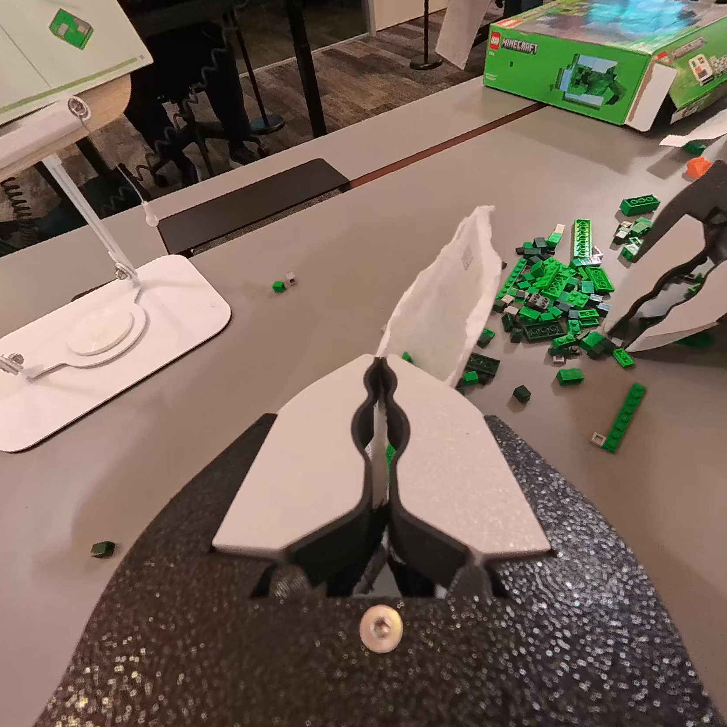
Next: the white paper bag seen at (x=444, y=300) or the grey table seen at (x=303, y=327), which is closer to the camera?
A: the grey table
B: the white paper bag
B: the white paper bag
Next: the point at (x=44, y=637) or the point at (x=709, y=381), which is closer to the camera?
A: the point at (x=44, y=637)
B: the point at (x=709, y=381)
A: the point at (x=44, y=637)
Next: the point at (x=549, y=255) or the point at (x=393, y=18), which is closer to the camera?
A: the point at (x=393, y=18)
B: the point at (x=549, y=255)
B: the point at (x=549, y=255)
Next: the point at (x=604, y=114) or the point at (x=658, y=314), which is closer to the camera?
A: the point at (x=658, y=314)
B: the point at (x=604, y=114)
A: the point at (x=658, y=314)
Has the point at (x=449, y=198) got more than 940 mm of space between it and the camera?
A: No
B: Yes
A: No
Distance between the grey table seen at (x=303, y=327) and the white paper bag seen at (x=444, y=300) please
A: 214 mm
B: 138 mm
A: 214 mm
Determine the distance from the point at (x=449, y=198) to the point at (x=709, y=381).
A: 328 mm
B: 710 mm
A: 328 mm
